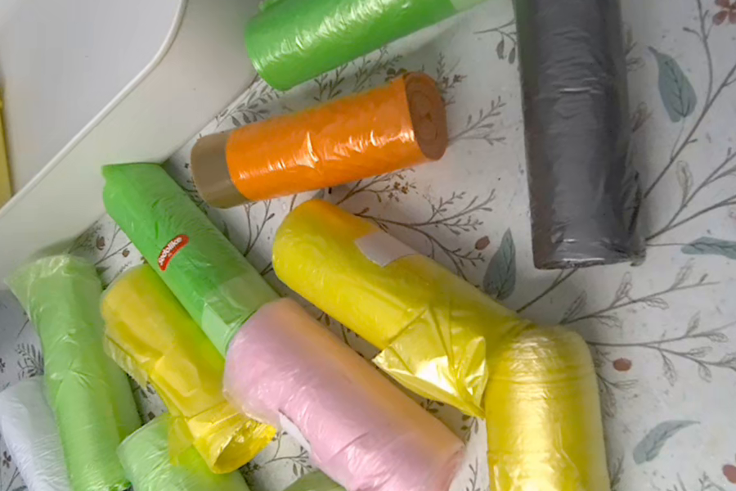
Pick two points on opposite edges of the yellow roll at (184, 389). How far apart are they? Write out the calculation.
True span: about 13.1 cm
Edges: (110, 287), (240, 465)
Span in the image = sqrt((240 - 110)^2 + (465 - 287)^2) = 220 px
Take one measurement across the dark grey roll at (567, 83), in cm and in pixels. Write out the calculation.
True span: about 4.4 cm
Edges: (521, 87), (626, 78)
Span in the image = sqrt((626 - 521)^2 + (87 - 78)^2) = 105 px
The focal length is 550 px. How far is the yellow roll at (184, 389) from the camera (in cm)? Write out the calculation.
Depth = focal length * true span / span in the image = 550 * 13.1 / 220 = 32.8 cm
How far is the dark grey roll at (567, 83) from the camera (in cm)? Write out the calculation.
Depth = focal length * true span / span in the image = 550 * 4.4 / 105 = 23.0 cm
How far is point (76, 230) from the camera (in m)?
0.402
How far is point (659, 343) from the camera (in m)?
0.249
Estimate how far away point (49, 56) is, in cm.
45.7
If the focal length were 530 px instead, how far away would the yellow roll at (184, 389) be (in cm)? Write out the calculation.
Depth = focal length * true span / span in the image = 530 * 13.1 / 220 = 31.6 cm
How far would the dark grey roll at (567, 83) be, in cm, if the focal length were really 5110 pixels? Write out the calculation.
Depth = focal length * true span / span in the image = 5110 * 4.4 / 105 = 214.1 cm
